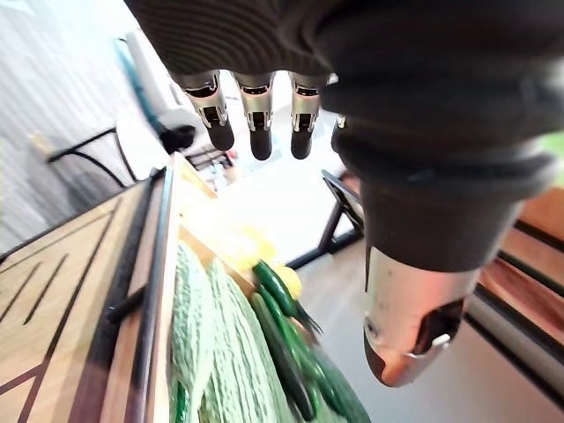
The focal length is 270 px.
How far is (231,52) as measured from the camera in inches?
3.02

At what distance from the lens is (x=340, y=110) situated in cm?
6.5

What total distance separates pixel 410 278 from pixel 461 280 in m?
0.01

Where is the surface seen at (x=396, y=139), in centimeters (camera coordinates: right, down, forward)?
(2.4, -1.8, 6.1)

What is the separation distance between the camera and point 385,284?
80 mm

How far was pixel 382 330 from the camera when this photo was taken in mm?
90

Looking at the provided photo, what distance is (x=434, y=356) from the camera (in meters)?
0.09

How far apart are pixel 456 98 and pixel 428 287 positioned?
4.8 cm

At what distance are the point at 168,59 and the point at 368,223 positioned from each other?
7.9 cm

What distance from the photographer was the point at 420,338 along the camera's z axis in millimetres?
83

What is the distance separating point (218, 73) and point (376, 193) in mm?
92

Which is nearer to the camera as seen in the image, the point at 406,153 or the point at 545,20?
the point at 545,20

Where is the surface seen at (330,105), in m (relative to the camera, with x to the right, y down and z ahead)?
(0.010, -0.029, 0.067)

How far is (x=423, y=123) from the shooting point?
0.174ft

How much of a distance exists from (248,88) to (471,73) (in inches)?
4.53

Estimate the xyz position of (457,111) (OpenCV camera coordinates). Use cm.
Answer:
(3.1, -2.0, 4.9)

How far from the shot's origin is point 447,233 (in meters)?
0.06

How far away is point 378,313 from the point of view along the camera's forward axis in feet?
0.29

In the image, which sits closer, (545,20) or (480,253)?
(545,20)
